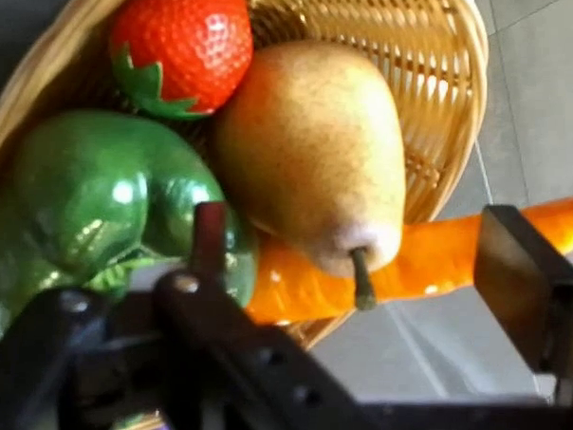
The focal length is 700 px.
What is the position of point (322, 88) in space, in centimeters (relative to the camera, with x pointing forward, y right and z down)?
(20.2, 1.0, -3.7)

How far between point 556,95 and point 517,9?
11.42 inches

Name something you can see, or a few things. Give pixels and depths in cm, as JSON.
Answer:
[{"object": "orange carrot", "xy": [431, 258], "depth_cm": 21.7}, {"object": "red strawberry", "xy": [184, 39], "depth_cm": 18.4}, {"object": "wicker basket", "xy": [459, 10], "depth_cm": 20.2}, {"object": "green pepper", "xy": [89, 200], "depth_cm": 17.5}, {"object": "yellow-brown pear", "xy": [322, 143], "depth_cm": 19.8}]

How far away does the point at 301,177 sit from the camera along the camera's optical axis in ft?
0.653

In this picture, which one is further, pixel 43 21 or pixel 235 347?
pixel 43 21

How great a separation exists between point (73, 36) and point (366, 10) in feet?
0.323

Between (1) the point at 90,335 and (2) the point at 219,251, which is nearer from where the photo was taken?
(1) the point at 90,335

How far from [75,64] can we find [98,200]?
49 millimetres

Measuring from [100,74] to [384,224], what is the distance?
9.9 cm

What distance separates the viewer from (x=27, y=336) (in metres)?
0.105

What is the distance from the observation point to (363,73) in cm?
21.0

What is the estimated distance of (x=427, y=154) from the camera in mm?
247

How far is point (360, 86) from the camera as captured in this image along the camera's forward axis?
0.675 feet

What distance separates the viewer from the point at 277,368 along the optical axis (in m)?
0.094

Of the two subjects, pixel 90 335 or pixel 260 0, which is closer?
pixel 90 335

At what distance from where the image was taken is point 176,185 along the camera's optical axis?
0.618ft

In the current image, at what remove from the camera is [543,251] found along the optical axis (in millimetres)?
145

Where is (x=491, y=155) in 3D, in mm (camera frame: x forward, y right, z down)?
(1683, 483, -143)
